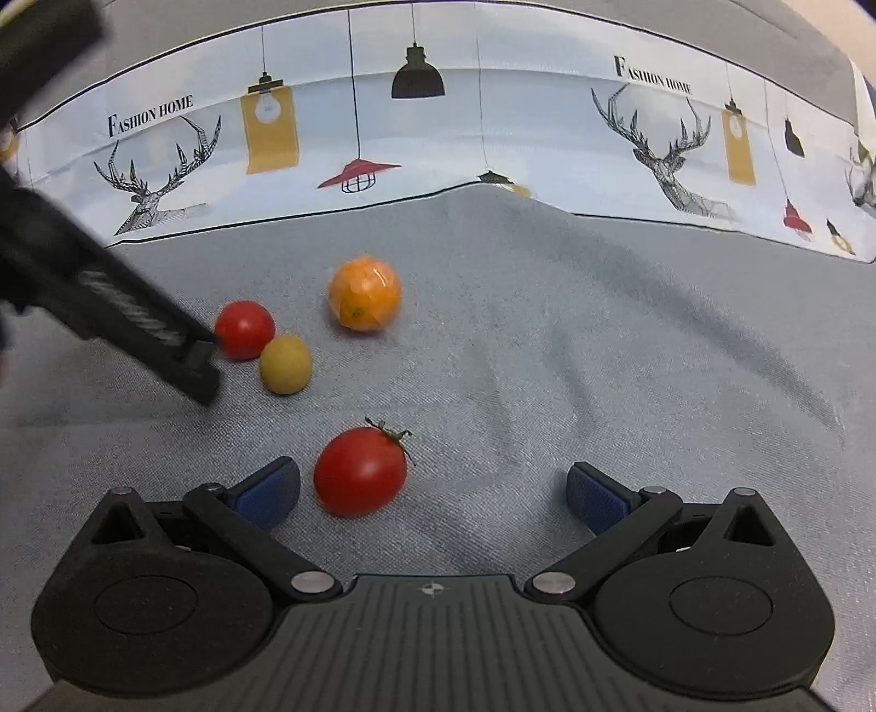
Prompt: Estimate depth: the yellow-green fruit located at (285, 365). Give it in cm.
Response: 16.7 cm

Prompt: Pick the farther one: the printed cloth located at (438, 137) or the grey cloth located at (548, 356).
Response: the printed cloth

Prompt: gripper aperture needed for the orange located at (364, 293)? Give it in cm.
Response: 3.7 cm

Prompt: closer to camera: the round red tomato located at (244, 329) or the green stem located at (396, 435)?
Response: the green stem

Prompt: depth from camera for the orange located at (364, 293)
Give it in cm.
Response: 19.0 cm

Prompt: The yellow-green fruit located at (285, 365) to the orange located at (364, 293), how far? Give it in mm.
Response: 51 mm

